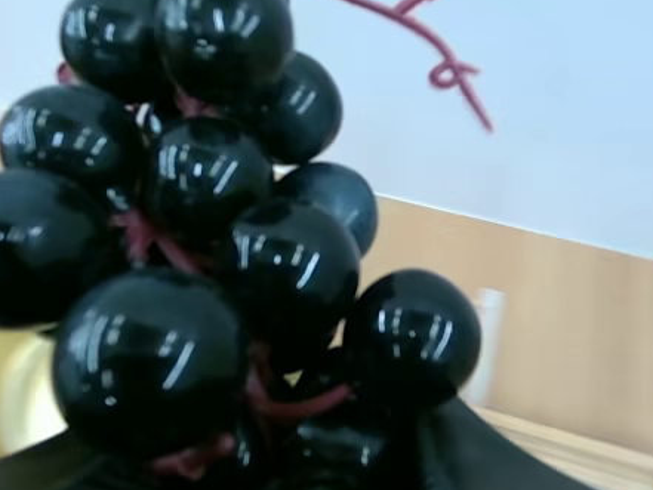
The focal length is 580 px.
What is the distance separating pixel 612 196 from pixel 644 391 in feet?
0.442

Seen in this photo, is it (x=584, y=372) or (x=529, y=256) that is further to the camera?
(x=529, y=256)

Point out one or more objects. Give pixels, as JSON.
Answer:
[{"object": "thin dull-red stem", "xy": [397, 15]}, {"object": "grapes", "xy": [205, 215]}]

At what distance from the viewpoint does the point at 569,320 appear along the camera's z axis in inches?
15.91

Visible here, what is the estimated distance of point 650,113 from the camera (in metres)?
0.300

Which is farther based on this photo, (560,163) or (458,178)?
(458,178)

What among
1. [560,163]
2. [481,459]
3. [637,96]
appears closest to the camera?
[481,459]

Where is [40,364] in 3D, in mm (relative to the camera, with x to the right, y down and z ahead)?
(-162, 68, 344)

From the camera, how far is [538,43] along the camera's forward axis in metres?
0.291

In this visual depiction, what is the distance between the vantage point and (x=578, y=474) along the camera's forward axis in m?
0.342

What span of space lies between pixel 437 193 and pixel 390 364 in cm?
37.1

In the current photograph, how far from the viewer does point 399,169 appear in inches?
17.03

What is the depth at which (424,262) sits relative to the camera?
43.7 cm

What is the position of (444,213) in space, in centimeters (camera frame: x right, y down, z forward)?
(9.6, -2.5, 45.7)

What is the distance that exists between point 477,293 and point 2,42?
0.444 metres

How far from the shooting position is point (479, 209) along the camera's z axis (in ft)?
1.432

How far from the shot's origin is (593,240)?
413 mm

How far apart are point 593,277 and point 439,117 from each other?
175 millimetres
